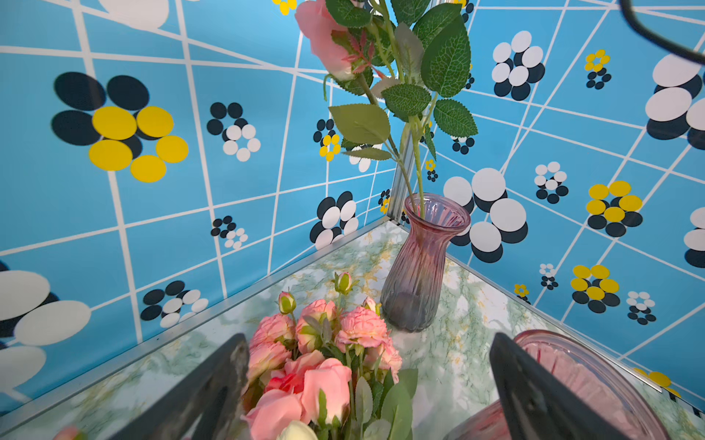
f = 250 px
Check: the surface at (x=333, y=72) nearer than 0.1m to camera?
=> No
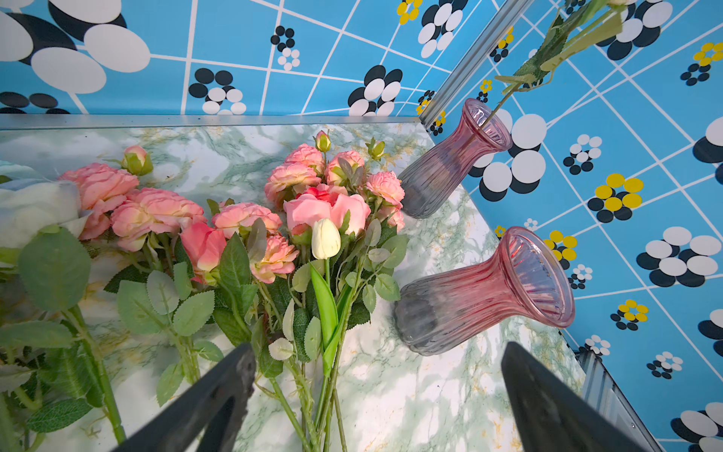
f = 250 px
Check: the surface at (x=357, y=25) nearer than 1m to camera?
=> Yes
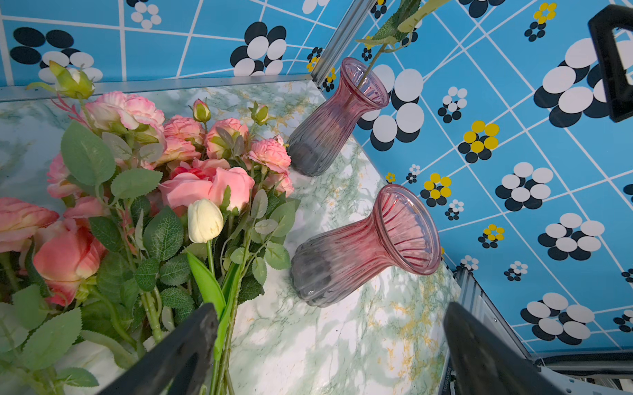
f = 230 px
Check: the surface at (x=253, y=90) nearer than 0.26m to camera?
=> No
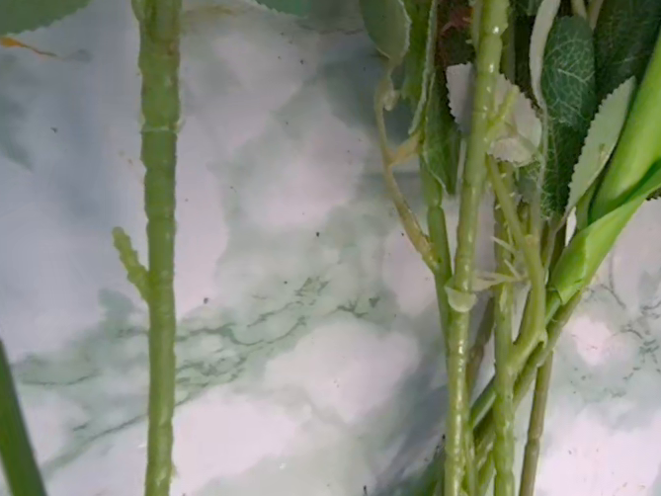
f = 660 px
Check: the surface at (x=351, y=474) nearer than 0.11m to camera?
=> No
